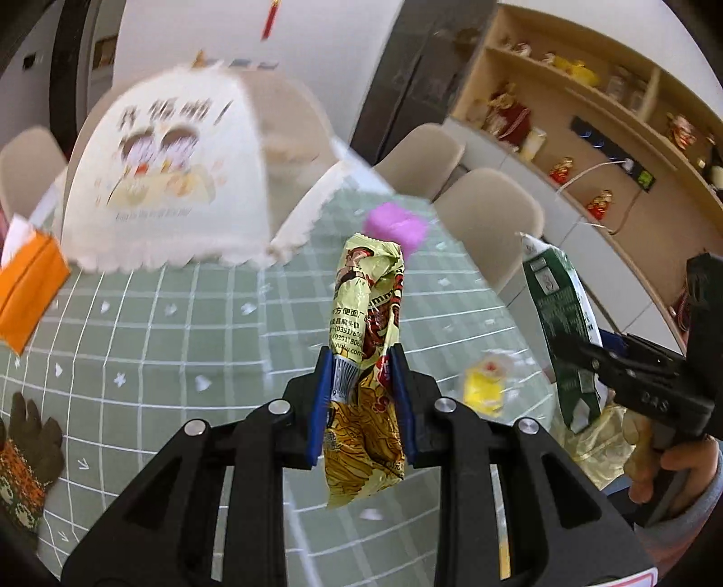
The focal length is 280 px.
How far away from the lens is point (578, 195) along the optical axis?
91.8 cm

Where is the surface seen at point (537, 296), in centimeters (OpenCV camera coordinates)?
(12.7, 0.6, 16.9)

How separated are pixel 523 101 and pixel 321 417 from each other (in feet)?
5.362

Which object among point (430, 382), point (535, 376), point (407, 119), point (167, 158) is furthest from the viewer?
point (407, 119)

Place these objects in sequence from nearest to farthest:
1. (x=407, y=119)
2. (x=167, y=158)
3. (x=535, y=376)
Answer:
1. (x=167, y=158)
2. (x=535, y=376)
3. (x=407, y=119)

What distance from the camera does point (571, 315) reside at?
0.148 metres

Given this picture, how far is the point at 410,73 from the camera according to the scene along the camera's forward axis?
1.282 metres

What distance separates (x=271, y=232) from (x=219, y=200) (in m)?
0.091

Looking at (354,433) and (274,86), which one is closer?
(354,433)

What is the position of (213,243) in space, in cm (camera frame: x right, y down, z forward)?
(-19.7, -6.1, 33.6)

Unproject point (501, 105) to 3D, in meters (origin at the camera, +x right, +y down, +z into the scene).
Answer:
(0.748, -0.958, 1.081)

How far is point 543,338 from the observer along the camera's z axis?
3.054 feet

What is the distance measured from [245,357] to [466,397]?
0.250 metres

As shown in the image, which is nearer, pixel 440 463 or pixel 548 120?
pixel 440 463

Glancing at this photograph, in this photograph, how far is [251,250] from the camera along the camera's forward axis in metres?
0.362

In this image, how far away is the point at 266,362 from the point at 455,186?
0.961 meters

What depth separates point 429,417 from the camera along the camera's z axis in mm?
73

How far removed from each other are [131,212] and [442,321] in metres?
0.475

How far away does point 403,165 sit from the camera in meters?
1.276

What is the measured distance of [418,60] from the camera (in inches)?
47.49

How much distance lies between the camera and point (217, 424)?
0.693ft

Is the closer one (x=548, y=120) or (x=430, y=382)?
(x=430, y=382)

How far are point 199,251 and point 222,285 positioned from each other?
0.062 meters
